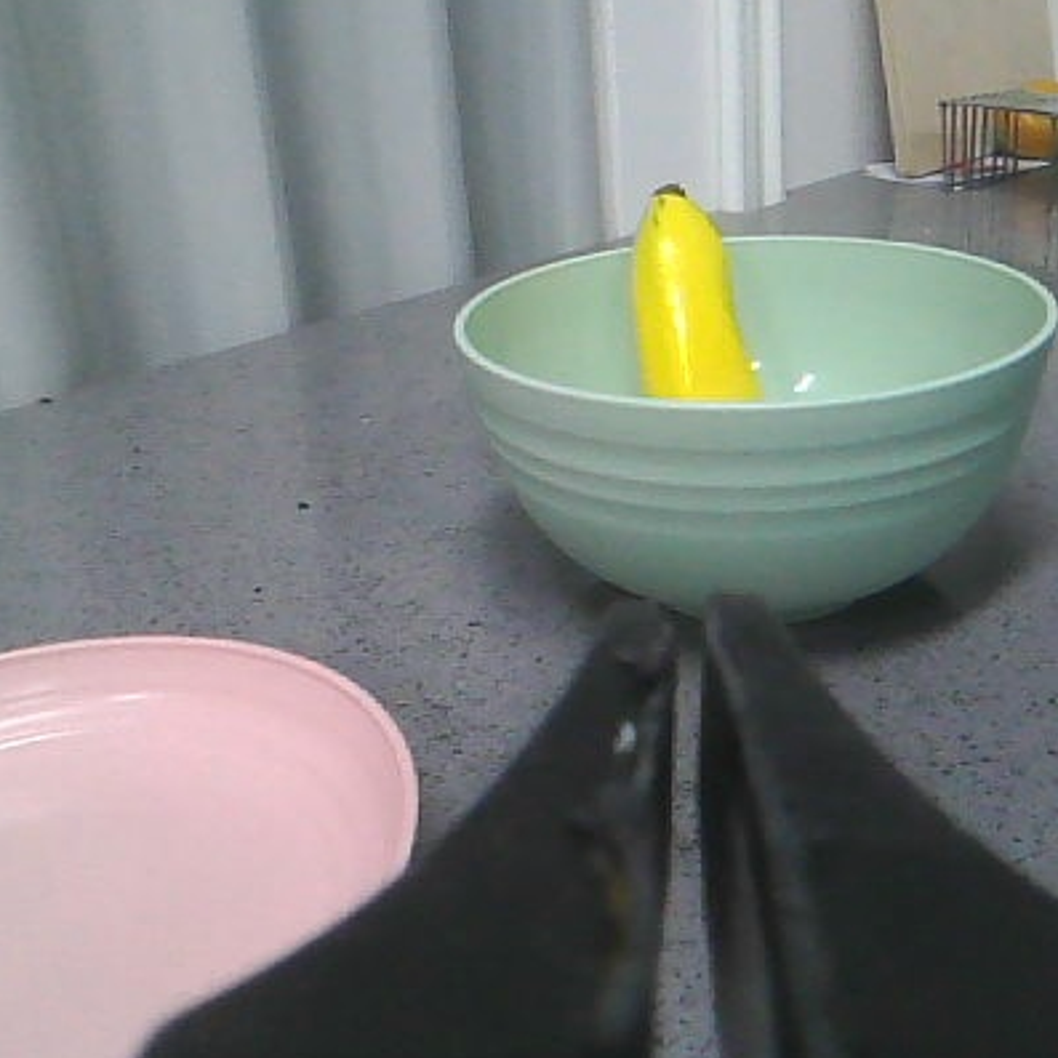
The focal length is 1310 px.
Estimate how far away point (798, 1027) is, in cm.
5.3
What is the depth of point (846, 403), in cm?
34.4
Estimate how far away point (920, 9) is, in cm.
111.3
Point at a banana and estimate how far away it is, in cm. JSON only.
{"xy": [694, 355], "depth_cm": 46.9}
